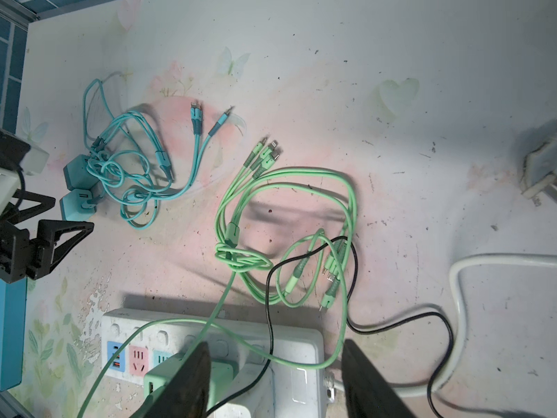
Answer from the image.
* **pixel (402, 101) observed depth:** 228 mm
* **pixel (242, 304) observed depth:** 274 mm
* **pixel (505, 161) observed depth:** 198 mm
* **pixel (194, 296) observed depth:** 298 mm
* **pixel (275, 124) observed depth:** 273 mm
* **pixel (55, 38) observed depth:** 446 mm
